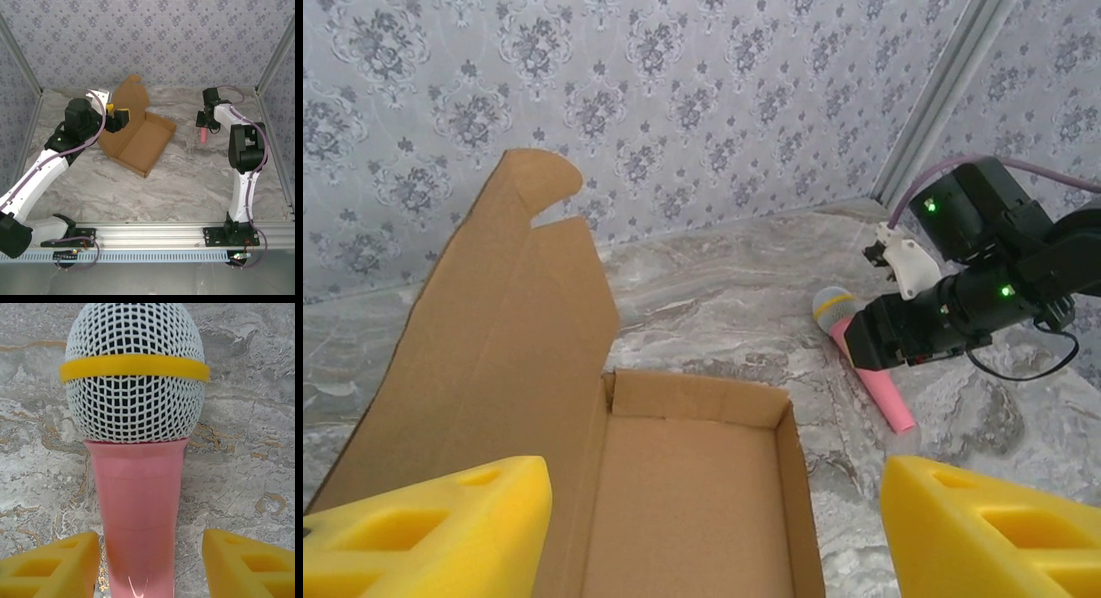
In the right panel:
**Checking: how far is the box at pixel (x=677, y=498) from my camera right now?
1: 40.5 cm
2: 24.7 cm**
1

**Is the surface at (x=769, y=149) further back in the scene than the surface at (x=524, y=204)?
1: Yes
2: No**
1

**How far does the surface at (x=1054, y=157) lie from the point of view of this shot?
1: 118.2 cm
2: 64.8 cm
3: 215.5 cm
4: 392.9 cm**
2

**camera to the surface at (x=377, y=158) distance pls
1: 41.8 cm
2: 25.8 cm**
1

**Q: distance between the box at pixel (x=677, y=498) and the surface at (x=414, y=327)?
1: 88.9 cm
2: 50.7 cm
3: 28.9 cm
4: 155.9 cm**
3

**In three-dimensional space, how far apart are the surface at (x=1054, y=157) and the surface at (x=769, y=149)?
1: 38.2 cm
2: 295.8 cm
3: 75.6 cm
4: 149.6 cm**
1

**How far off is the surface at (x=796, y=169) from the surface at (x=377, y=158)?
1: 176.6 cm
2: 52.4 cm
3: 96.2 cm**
2

